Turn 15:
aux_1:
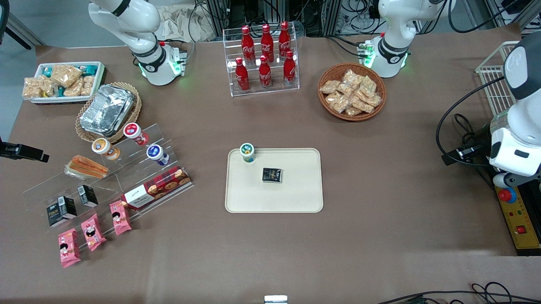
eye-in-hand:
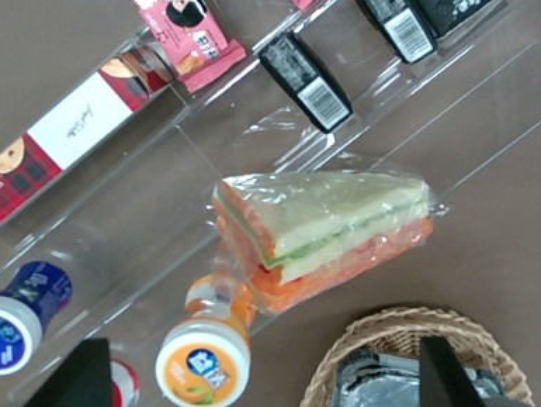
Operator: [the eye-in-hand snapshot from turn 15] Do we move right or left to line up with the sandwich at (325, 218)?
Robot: Right.
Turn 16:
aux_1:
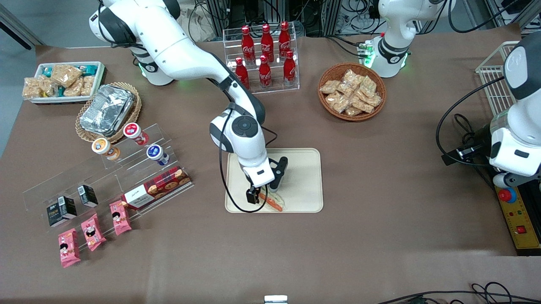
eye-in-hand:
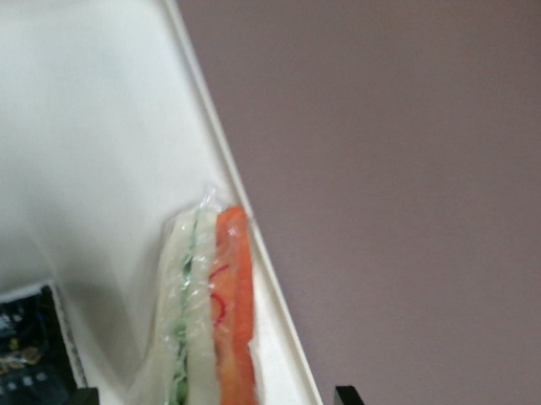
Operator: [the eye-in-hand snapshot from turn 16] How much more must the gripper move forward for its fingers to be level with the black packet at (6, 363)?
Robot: 4.3 centimeters.
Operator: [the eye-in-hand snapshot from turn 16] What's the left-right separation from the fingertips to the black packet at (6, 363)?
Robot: Left by 10.9 centimeters.
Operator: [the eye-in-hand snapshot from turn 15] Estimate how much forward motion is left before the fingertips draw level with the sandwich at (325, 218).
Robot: 14.5 centimeters.
